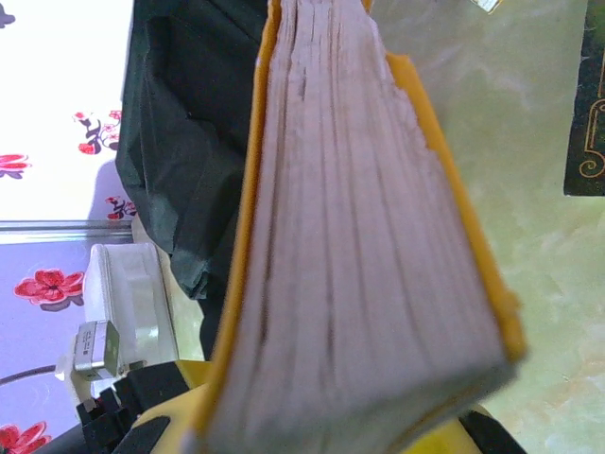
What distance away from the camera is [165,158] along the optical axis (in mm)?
330

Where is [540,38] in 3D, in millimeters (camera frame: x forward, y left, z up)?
(182, -118, 95)

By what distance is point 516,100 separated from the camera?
0.191 m

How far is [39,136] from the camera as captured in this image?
535mm

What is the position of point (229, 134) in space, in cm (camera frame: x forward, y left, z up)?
(29.0, 6.0, 7.3)

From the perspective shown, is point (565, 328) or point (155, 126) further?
point (155, 126)

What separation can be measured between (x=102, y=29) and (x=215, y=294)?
1.081 feet

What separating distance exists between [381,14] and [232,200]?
18.3 cm

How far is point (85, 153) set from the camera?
0.594 meters

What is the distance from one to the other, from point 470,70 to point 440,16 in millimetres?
43

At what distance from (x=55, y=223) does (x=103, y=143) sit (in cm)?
28.2

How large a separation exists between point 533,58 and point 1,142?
65.1 cm

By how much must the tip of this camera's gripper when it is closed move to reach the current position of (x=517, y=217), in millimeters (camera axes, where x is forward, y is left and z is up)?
(99, -110, 42)

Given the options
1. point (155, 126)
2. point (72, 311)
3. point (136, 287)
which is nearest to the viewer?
point (155, 126)

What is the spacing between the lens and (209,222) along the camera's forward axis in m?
0.336

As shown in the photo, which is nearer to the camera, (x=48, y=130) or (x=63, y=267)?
(x=48, y=130)

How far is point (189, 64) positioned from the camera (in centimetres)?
30.3

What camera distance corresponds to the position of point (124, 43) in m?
0.439

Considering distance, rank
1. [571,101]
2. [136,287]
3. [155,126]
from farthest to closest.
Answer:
[136,287] → [155,126] → [571,101]

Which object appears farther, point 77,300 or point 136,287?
point 77,300

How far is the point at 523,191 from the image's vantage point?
19.0 cm

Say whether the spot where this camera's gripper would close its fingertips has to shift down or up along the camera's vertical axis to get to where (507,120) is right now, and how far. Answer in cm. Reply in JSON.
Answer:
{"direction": "up", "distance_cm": 9.4}

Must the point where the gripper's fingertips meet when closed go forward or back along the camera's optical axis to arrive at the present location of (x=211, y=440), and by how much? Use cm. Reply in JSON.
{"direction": "back", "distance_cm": 3.5}

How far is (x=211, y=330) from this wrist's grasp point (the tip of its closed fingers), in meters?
0.336

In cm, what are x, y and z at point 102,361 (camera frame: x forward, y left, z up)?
(29.9, 16.6, -11.0)

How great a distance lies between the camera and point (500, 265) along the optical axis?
199mm

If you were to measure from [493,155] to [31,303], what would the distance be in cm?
81.0
